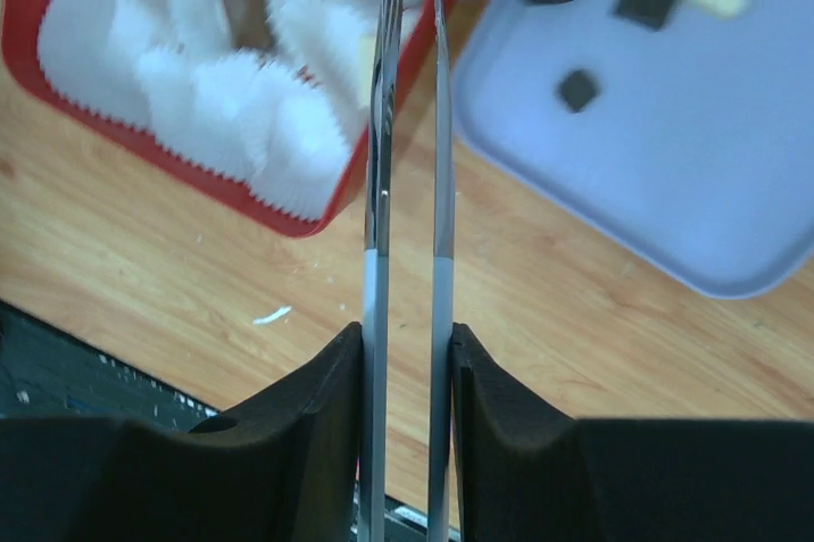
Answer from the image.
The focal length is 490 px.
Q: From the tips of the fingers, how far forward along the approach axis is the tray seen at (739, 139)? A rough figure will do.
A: 142 mm
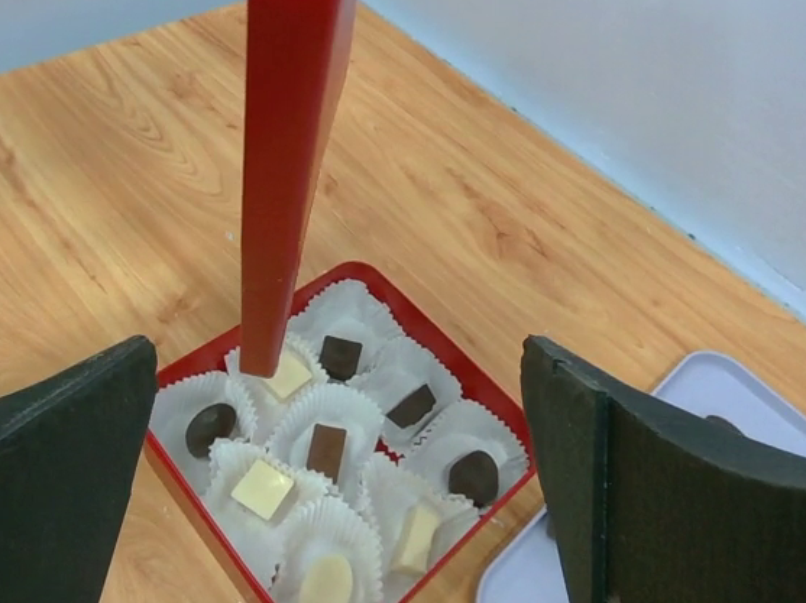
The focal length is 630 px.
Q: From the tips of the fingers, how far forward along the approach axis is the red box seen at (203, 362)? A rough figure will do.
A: 128 mm
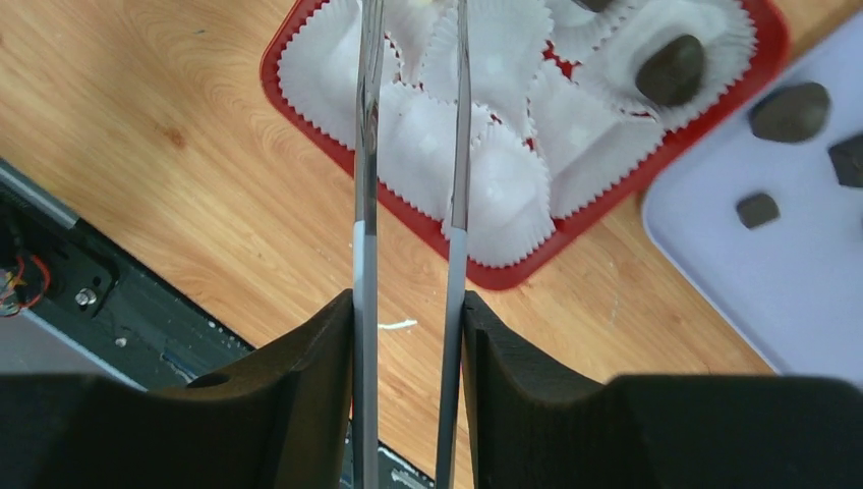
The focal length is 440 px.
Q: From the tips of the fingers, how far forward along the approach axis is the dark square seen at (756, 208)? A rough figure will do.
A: 100 mm
